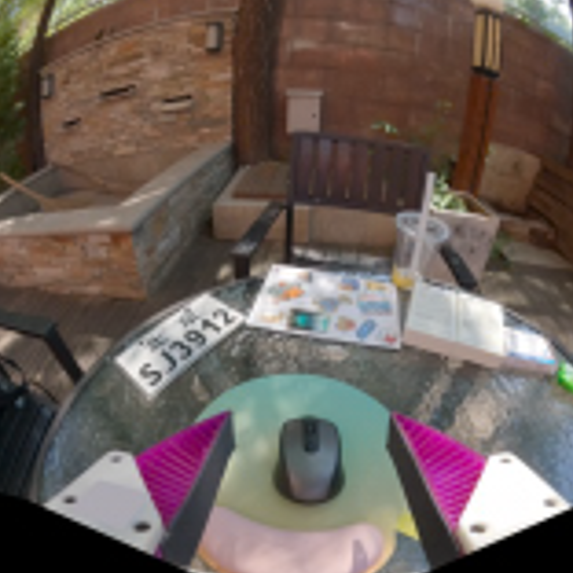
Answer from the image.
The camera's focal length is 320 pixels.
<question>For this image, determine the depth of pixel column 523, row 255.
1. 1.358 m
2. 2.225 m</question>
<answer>2</answer>
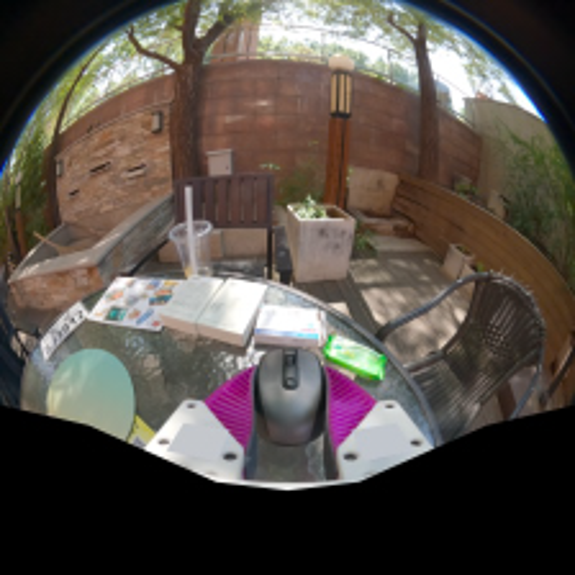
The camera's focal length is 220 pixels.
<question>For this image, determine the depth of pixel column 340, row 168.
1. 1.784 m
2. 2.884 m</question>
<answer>1</answer>
